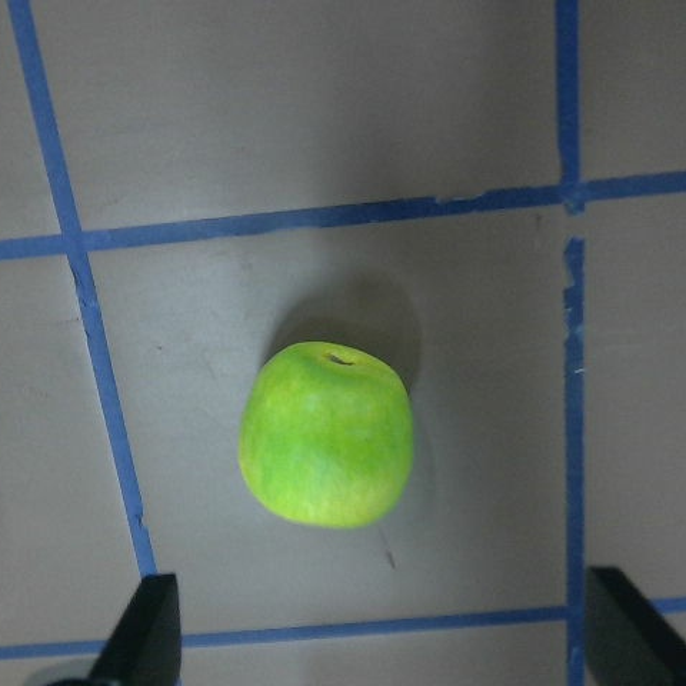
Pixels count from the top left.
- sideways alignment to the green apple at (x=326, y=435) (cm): left by 1.3
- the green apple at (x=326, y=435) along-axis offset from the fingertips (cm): 11.3
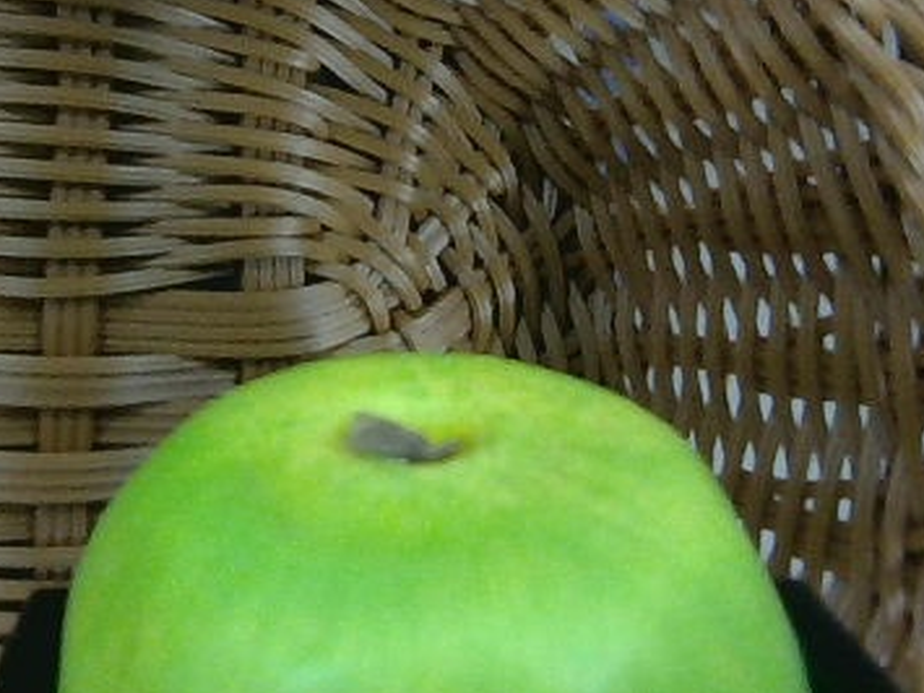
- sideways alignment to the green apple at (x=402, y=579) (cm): left by 0.3
